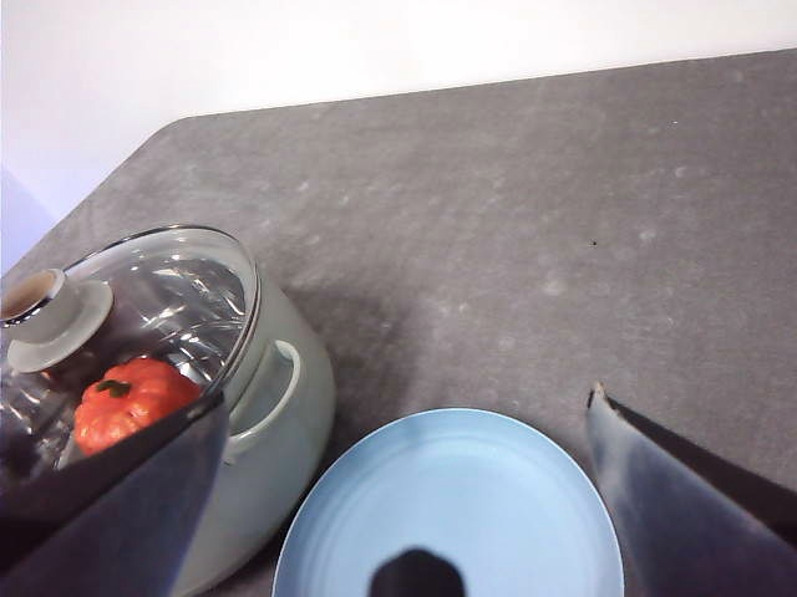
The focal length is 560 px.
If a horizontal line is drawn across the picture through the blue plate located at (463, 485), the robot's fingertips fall above it.
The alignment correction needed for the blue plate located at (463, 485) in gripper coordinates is 0.04 m to the right and 0.17 m down.
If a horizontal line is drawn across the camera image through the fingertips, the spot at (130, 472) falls below it.
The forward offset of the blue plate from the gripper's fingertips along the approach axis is 0.18 m.
